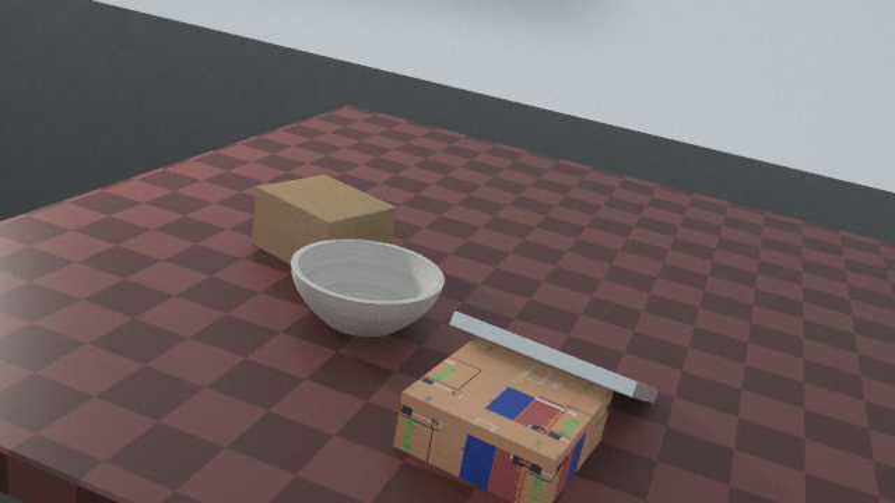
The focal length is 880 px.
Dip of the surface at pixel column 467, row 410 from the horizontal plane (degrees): 0
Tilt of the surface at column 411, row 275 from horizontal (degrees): 62
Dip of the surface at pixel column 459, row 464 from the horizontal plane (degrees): 90
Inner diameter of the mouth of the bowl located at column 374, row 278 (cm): 10.4
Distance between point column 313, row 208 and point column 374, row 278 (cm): 7.6
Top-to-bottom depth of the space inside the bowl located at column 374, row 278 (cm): 3.7
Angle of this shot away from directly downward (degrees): 68
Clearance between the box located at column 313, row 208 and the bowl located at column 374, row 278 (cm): 0.5
